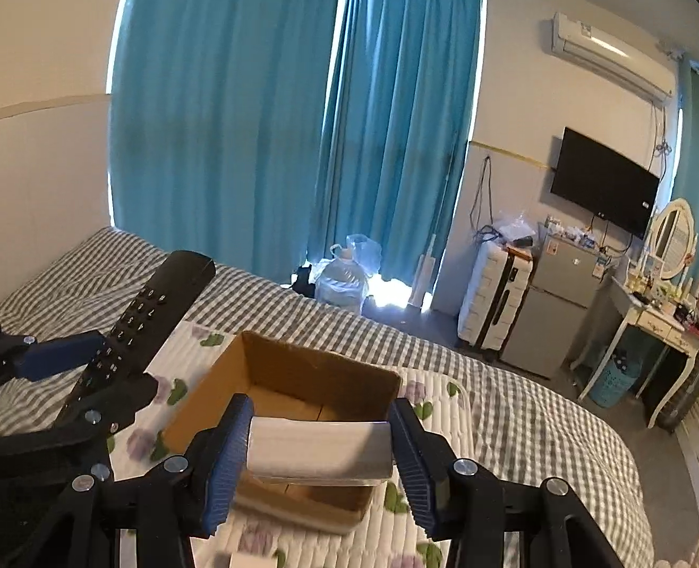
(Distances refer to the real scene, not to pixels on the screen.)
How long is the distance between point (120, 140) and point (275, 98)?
90.0 cm

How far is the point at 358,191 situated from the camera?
2.249m

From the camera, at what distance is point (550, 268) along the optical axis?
1498 millimetres

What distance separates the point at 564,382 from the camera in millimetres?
1686

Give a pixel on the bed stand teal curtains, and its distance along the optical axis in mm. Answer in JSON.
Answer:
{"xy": [294, 146], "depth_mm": 1813}

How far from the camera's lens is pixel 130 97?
0.796 metres

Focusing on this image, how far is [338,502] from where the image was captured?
1.033ft

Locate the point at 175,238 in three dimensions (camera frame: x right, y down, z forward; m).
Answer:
(-0.731, -0.207, 1.242)

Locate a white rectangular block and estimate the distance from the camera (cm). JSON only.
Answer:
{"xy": [319, 448], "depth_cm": 9.9}

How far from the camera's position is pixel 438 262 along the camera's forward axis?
219.4 cm

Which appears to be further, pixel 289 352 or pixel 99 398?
pixel 289 352

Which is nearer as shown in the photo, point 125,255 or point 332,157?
point 125,255

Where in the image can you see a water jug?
(342, 285)

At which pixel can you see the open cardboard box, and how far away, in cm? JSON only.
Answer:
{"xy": [289, 386], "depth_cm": 44.1}

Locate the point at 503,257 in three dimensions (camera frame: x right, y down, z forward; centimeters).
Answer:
(80.0, -15.1, 156.5)

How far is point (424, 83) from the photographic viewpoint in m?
1.813

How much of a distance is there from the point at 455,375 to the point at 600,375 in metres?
1.651

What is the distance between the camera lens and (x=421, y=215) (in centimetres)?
215.8

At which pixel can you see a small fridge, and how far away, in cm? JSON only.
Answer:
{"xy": [558, 305], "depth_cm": 153.2}

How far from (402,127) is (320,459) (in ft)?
7.297

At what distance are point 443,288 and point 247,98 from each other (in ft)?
5.534

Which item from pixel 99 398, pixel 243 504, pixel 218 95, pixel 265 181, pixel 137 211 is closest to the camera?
pixel 99 398
